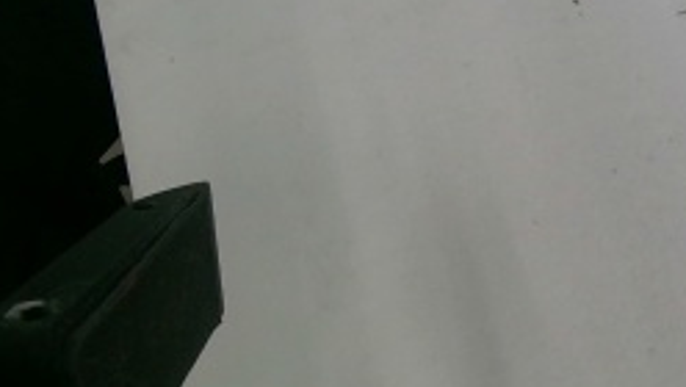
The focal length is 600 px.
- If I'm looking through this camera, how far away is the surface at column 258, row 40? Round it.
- approximately 25cm
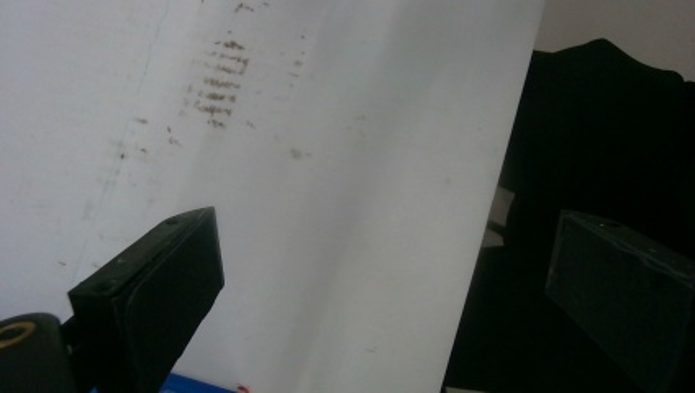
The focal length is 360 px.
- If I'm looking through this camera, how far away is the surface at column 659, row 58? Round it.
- approximately 106cm
